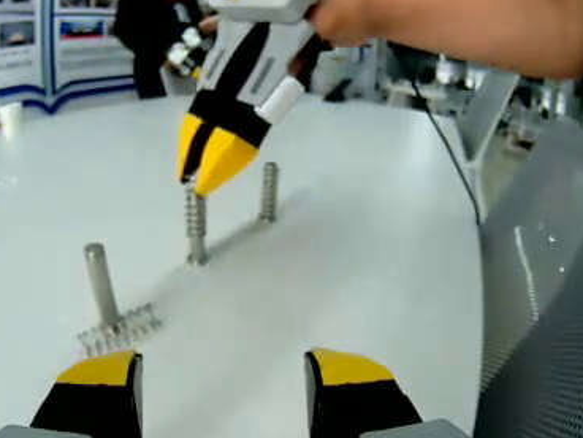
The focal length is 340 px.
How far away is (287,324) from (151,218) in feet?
0.61

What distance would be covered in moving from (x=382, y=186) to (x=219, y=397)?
377 millimetres

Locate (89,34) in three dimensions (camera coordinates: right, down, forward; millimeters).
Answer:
(-1392, -1340, 1822)

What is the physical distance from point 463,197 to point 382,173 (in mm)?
135

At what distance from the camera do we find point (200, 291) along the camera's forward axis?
226 mm

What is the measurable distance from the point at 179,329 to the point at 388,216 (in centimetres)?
26.5

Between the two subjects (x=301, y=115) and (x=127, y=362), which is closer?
(x=127, y=362)

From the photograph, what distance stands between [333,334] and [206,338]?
7.8 centimetres

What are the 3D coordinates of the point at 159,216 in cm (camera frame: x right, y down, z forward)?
(-13.2, -0.2, 31.9)

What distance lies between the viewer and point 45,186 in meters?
0.36

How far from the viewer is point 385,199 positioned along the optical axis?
420 millimetres

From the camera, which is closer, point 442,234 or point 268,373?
point 268,373

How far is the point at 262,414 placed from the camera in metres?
0.15

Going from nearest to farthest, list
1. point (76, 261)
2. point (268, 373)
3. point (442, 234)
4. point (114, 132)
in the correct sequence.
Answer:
point (268, 373) < point (76, 261) < point (442, 234) < point (114, 132)

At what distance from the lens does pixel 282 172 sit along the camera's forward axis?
0.48 m

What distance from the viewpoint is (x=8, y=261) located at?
0.21 m

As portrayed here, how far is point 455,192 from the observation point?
0.47m

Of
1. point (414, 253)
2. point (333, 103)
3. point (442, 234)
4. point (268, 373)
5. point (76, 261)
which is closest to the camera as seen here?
point (268, 373)

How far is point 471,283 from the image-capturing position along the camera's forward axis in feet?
0.87

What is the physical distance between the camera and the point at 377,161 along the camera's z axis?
0.58 metres

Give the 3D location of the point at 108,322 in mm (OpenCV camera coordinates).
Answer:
(-106, 65, 172)

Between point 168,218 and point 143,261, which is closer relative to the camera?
point 143,261

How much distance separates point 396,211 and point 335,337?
22.3 cm
